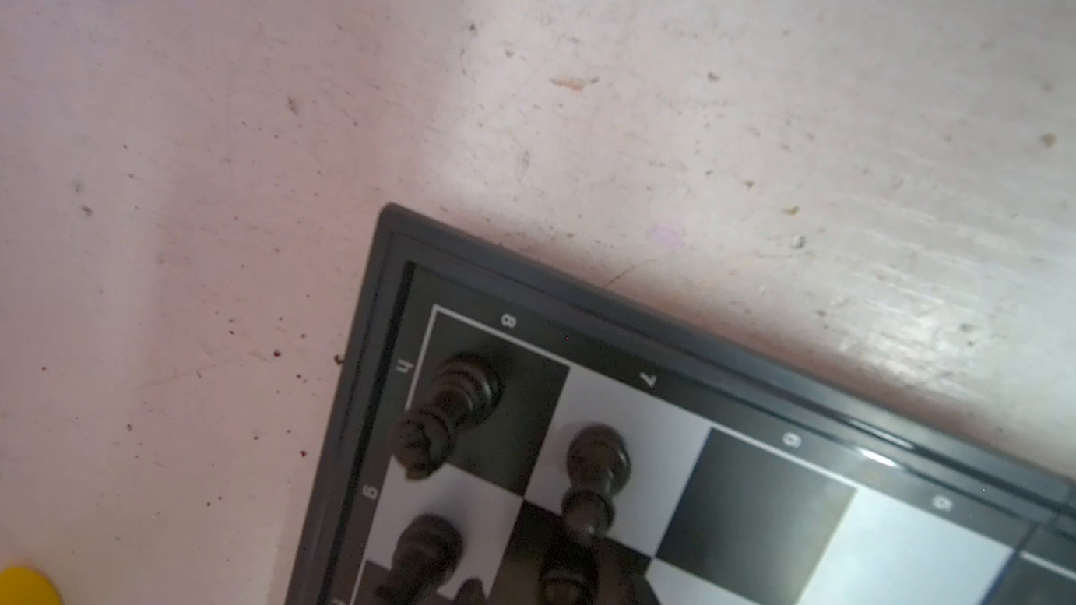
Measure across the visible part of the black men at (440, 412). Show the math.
True span ≈ 1.0 cm
Edge pixels: (420, 398), (466, 431)
Apparent span = √((466 - 420)² + (431 - 398)²) = 57 px
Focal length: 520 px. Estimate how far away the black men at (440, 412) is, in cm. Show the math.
Distance from the camera = focal length · true span / apparent span = 520 · 1.0 / 57 = 9.1 cm
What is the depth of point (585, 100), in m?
0.107
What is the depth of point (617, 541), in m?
0.102
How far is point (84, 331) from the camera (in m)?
0.138
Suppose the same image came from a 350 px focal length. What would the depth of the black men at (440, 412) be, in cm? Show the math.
Distance from the camera = focal length · true span / apparent span = 350 · 1.0 / 57 = 6.1 cm
